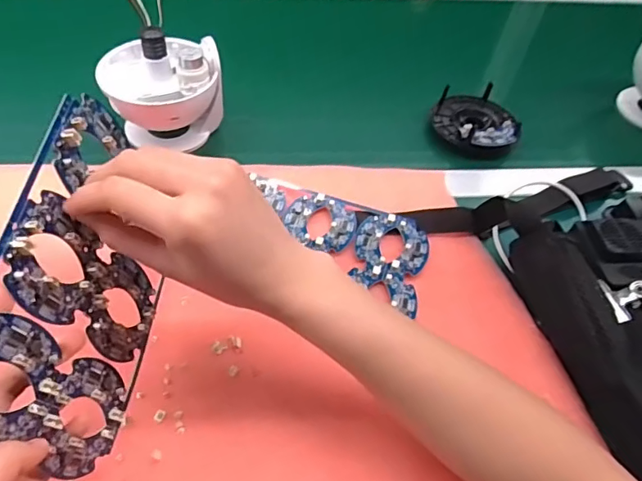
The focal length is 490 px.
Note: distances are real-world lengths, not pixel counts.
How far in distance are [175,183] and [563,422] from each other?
260 millimetres

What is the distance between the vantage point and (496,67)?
3.340ft

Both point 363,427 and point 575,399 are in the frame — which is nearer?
point 363,427

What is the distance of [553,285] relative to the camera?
0.404 metres

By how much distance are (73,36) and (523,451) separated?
2.428 feet

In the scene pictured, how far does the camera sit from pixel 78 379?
0.271 meters

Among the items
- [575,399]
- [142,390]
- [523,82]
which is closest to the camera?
[142,390]

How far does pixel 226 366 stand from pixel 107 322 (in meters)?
0.106

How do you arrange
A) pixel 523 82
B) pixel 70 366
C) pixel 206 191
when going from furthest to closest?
1. pixel 523 82
2. pixel 70 366
3. pixel 206 191

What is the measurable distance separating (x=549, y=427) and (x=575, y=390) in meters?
0.121

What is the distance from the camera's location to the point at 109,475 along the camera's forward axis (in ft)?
1.023

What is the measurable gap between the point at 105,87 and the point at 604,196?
0.528 m

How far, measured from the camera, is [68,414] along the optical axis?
0.269 metres

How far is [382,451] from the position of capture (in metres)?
0.336

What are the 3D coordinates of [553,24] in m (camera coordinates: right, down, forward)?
(0.383, -0.356, 0.863)

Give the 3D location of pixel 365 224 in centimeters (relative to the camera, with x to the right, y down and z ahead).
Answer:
(4.1, -1.4, 47.3)

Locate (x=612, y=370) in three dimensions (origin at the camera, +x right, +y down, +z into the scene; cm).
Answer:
(20.5, 9.3, 36.0)

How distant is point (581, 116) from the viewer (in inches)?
31.37

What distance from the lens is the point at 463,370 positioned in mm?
298

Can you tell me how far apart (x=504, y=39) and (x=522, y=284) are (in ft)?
2.358

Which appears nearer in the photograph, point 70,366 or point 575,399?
point 70,366

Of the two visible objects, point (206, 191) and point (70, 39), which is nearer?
point (206, 191)

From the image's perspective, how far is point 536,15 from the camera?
0.910 metres
